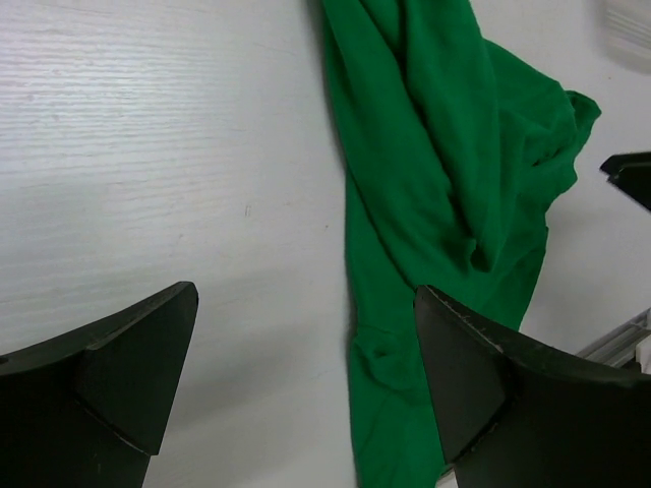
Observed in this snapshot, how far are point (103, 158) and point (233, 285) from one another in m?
0.09

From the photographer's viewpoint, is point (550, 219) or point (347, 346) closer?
point (347, 346)

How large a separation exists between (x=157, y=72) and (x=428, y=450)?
312 mm

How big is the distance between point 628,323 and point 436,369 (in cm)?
53.3

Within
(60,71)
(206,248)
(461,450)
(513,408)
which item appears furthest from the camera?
(206,248)

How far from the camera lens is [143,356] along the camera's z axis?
10.6cm

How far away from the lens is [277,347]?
0.23 m

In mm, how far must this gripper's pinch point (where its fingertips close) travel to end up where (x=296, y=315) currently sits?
95

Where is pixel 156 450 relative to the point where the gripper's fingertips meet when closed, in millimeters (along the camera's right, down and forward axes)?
(-42, 43, -34)

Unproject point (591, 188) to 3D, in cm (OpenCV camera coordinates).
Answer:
(29.7, -6.4, 42.8)

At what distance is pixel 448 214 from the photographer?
26.4cm

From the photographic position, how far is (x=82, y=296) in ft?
0.59

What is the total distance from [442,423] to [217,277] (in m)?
0.14

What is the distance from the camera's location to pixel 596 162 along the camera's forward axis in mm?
430

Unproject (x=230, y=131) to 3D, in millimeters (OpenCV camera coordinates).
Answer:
(-46, -62, 211)

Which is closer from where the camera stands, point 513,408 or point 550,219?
point 513,408

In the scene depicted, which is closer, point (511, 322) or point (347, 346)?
point (347, 346)

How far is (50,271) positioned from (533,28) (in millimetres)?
412

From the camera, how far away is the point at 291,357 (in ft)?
0.79

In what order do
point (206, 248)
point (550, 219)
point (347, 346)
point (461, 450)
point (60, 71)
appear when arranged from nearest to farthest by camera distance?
point (461, 450), point (60, 71), point (206, 248), point (347, 346), point (550, 219)

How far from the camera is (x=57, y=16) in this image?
16.8 centimetres

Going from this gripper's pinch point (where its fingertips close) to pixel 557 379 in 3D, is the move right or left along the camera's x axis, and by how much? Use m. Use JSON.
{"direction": "right", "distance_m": 0.042}

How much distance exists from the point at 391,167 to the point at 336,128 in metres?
0.04

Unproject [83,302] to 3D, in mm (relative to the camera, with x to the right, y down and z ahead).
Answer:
(-106, 25, 180)

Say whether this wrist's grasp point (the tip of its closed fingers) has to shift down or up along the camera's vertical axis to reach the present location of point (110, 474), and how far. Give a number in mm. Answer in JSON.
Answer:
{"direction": "down", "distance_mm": 35}

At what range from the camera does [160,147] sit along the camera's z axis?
0.633ft

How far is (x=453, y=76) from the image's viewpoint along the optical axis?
0.23 m
